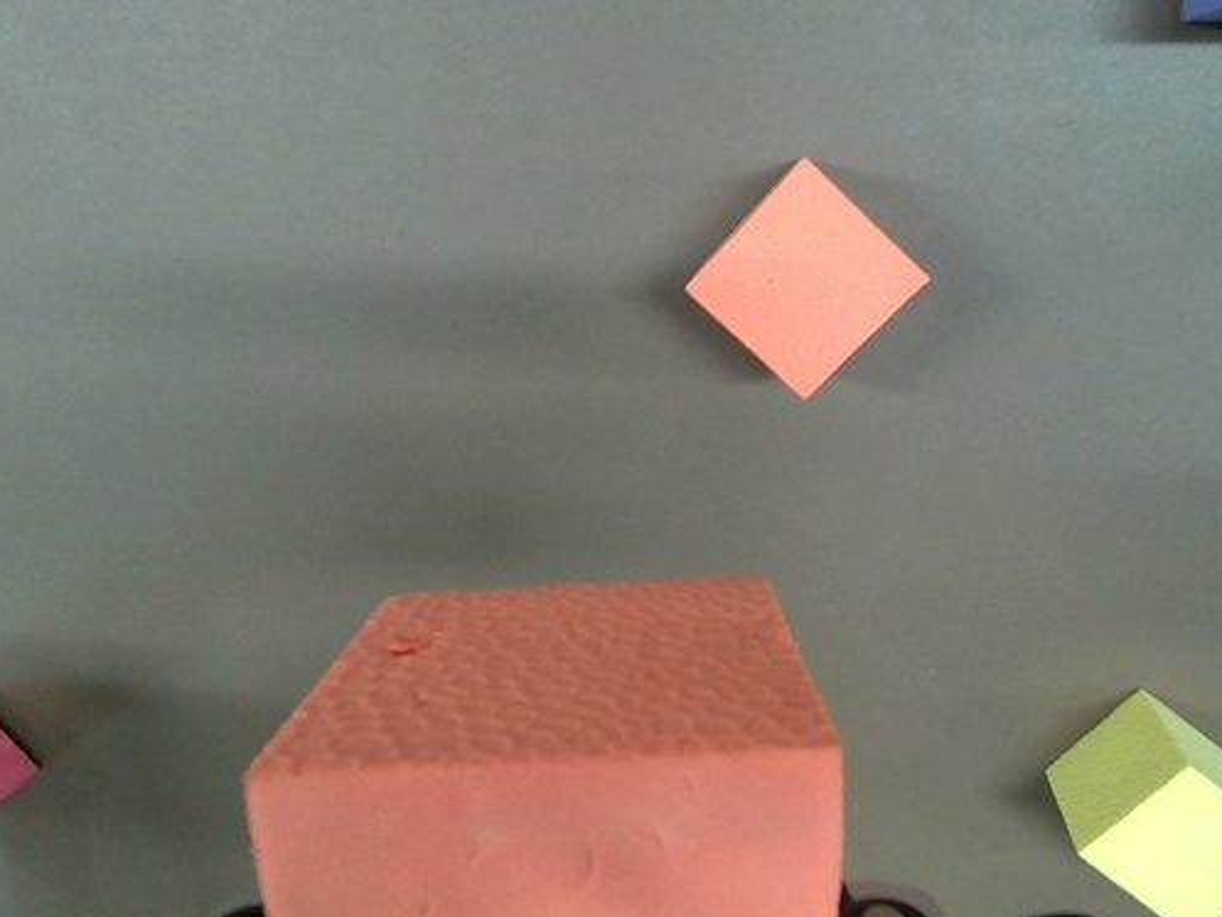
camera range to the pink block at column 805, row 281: 32.3 centimeters
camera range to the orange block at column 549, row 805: 9.3 centimeters
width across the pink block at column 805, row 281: 5.9 centimeters
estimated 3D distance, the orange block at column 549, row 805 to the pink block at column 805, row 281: 25.8 centimeters
